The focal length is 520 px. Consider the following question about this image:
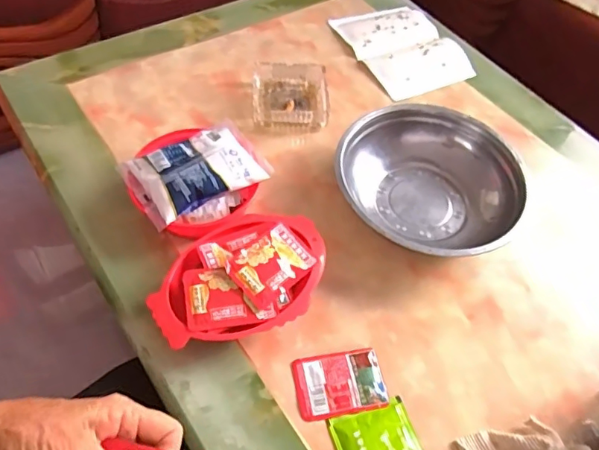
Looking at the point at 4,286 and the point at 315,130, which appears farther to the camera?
the point at 4,286

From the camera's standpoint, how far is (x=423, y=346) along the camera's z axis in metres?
0.622

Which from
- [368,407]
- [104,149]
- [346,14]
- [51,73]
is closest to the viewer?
[368,407]

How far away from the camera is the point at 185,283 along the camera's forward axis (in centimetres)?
58.5

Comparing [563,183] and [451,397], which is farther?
[563,183]

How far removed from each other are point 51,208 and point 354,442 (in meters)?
1.115

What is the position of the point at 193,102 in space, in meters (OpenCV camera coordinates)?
(-0.175, -0.203, 0.852)

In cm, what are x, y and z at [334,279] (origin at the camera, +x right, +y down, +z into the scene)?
(4.5, 7.0, 65.8)

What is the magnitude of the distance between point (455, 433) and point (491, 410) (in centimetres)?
5.2

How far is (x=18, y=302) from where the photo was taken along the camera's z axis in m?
1.404

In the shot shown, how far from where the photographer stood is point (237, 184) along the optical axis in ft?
2.196

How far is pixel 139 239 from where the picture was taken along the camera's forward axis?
678 mm

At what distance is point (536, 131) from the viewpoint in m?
0.874

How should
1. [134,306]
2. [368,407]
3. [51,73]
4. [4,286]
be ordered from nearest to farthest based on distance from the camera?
[368,407] → [134,306] → [51,73] → [4,286]

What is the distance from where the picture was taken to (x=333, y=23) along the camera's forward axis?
3.289 feet

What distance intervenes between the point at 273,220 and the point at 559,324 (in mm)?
386

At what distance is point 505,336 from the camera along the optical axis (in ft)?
2.094

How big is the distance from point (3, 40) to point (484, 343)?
118.5cm

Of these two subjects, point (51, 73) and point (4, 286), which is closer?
point (51, 73)

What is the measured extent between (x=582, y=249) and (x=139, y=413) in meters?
0.656

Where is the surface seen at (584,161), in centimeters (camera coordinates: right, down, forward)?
(47.0, -10.5, 84.9)

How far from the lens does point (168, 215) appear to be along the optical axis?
2.076 feet

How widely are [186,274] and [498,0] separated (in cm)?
126.6
